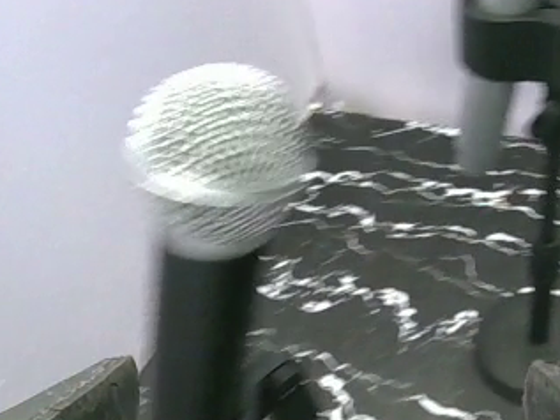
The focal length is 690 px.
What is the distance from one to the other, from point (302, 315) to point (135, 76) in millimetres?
263

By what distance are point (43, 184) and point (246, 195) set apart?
39.2cm

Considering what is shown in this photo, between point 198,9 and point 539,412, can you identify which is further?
point 198,9

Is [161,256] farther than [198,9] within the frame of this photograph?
No

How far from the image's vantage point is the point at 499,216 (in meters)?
0.696

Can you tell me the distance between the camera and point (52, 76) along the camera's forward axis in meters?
0.545

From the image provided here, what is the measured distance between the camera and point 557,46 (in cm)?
35.2

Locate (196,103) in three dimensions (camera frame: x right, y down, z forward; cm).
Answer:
(-2.2, -2.9, 19.7)

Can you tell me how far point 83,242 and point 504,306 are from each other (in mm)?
371

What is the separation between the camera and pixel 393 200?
2.451 feet

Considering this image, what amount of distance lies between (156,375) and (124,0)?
0.433m

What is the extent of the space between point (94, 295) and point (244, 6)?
33.1 centimetres

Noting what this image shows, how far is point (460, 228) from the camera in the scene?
696mm

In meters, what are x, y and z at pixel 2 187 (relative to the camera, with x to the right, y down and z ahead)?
(-0.198, -0.014, 0.519)

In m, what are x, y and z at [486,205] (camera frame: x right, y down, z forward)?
(0.215, -0.005, 0.709)

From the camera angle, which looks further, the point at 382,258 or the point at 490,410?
the point at 382,258

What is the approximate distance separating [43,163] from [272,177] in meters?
0.392

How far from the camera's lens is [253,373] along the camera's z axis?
10.73 inches

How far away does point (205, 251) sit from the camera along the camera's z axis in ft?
0.676

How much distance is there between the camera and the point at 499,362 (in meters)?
0.565

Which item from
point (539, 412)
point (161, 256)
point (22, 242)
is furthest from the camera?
point (22, 242)

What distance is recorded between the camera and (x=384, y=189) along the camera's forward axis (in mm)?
762

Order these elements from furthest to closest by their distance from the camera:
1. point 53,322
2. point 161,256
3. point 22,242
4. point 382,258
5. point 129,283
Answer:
point 382,258
point 129,283
point 53,322
point 22,242
point 161,256
